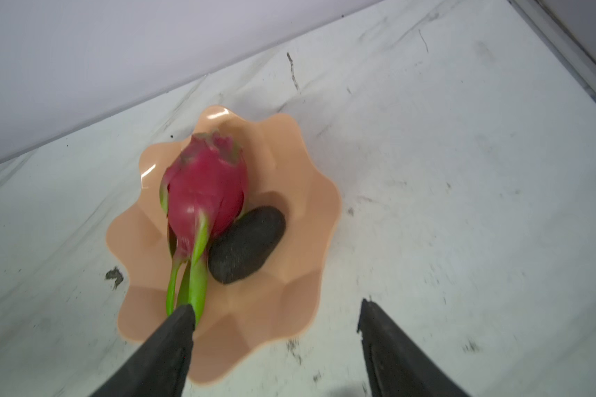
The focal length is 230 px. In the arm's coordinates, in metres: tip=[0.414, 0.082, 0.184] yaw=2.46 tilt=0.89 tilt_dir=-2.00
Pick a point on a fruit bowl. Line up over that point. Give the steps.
Fruit bowl: at (261, 309)
Spot straight below the gripper: (314, 303)
Error right in the image ~ -0.059 m
Error up in the image ~ -0.008 m
Image right, in the arm's axes = (cos(yaw), sin(yaw)) = (cos(2.46), sin(2.46)) = (-0.777, 0.630)
Image up, in the arm's axes = (-sin(yaw), cos(yaw)) = (-0.630, -0.777)
Move = error right * image right + error up * image up = -0.059 * (-0.777, 0.630) + (-0.008) * (-0.630, -0.777) = (0.051, -0.031) m
Target = tip + move = (0.414, 0.082) + (0.051, -0.031) = (0.465, 0.051) m
Distance to move = sqrt(0.051**2 + (-0.031)**2) = 0.060 m
Lined up already (within 0.02 m)? 0.060 >= 0.02, so no
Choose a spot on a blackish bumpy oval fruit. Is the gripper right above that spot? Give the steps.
Blackish bumpy oval fruit: at (240, 250)
Spot straight below the gripper: (314, 303)
Error right in the image ~ -0.075 m
Error up in the image ~ 0.043 m
Image right, in the arm's axes = (cos(yaw), sin(yaw)) = (cos(2.46), sin(2.46)) = (-0.777, 0.630)
Image up, in the arm's axes = (-sin(yaw), cos(yaw)) = (-0.630, -0.777)
Move = error right * image right + error up * image up = -0.075 * (-0.777, 0.630) + 0.043 * (-0.630, -0.777) = (0.031, -0.081) m
Target = tip + move = (0.414, 0.082) + (0.031, -0.081) = (0.445, 0.001) m
Distance to move = sqrt(0.031**2 + (-0.081)**2) = 0.087 m
Lined up (within 0.02 m)? 0.087 >= 0.02, so no
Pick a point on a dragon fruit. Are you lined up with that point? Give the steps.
Dragon fruit: at (205, 178)
Spot straight below the gripper: (314, 303)
Error right in the image ~ -0.098 m
Error up in the image ~ 0.103 m
Image right, in the arm's axes = (cos(yaw), sin(yaw)) = (cos(2.46), sin(2.46)) = (-0.777, 0.630)
Image up, in the arm's axes = (-sin(yaw), cos(yaw)) = (-0.630, -0.777)
Move = error right * image right + error up * image up = -0.098 * (-0.777, 0.630) + 0.103 * (-0.630, -0.777) = (0.011, -0.142) m
Target = tip + move = (0.414, 0.082) + (0.011, -0.142) = (0.425, -0.060) m
Distance to move = sqrt(0.011**2 + (-0.142)**2) = 0.142 m
Lined up (within 0.02 m)? 0.142 >= 0.02, so no
